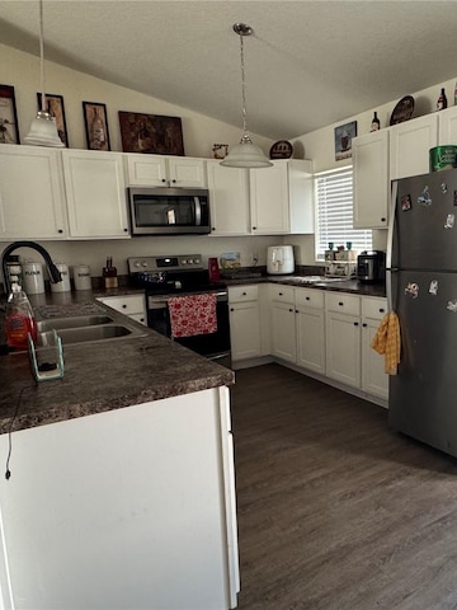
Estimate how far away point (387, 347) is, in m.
2.691
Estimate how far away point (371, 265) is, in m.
3.699
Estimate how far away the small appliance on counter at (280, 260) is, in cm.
468.0
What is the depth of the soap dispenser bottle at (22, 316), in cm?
170.8
